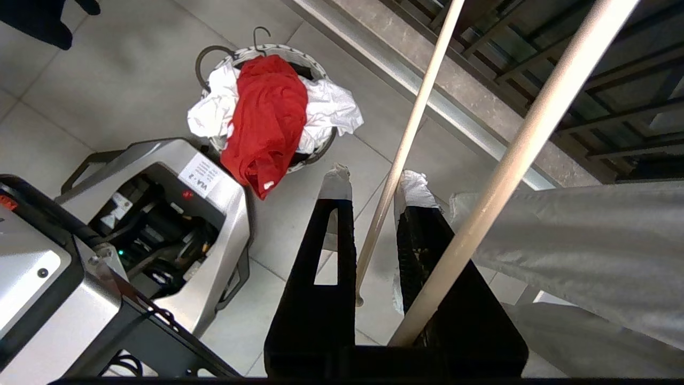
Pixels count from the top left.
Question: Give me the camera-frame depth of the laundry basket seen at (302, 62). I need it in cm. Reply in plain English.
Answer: It's about 103.6 cm away.

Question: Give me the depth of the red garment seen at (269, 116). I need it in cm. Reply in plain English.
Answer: It's about 95.8 cm away.

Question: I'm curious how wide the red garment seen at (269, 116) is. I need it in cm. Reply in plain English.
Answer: About 19.5 cm across.

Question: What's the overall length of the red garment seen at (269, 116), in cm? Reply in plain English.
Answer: About 38.2 cm, I think.

